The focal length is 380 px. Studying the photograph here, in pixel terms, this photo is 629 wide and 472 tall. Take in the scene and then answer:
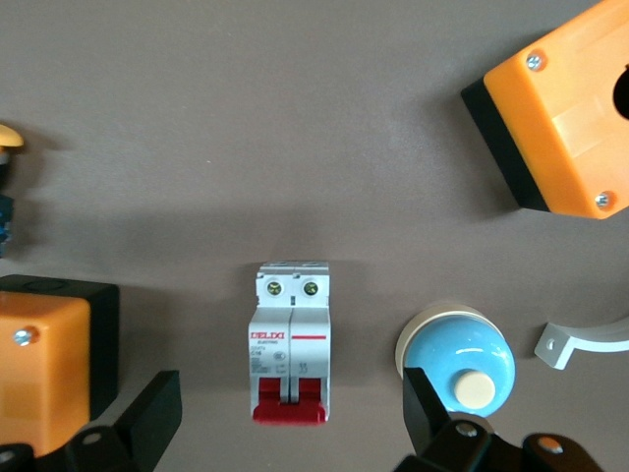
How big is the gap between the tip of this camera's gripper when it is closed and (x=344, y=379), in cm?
8.1

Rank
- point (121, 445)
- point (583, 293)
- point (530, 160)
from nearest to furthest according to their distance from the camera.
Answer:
point (121, 445) → point (530, 160) → point (583, 293)

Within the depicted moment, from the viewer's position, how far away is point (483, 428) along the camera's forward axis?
104 mm

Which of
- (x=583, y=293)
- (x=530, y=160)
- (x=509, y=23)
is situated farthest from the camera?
(x=583, y=293)

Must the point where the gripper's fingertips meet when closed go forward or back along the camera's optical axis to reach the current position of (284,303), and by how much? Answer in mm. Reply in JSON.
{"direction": "forward", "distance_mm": 21}

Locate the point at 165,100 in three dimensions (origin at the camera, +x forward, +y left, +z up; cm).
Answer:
(21.3, 8.5, 7.7)

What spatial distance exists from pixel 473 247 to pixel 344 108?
109 millimetres

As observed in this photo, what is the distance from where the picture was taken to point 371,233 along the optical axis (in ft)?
0.726

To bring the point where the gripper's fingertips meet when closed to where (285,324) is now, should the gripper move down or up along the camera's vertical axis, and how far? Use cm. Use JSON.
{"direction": "up", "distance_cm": 2.1}

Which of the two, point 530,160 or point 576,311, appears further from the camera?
point 576,311

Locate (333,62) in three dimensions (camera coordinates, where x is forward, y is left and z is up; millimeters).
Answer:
(208, -9, 96)

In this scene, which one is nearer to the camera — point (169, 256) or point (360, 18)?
point (360, 18)

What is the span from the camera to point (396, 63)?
20.7 centimetres

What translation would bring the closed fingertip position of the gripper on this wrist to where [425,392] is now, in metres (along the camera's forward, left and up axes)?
(-0.037, -0.047, 0.008)

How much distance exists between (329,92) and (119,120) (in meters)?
0.120

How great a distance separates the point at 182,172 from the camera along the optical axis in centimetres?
21.8

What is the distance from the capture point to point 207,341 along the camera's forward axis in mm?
232

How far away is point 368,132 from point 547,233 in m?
0.120

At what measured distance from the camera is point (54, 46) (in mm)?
209

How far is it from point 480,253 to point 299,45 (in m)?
0.156

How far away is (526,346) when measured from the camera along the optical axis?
0.230 metres

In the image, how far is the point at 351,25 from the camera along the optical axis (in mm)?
205

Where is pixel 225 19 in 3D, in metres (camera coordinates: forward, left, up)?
(0.206, 0.050, 0.119)

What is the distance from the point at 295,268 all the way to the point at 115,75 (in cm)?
14.8

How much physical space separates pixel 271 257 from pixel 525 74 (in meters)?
0.153

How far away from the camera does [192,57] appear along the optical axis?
20.9 centimetres

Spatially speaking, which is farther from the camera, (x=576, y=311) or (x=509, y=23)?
(x=576, y=311)
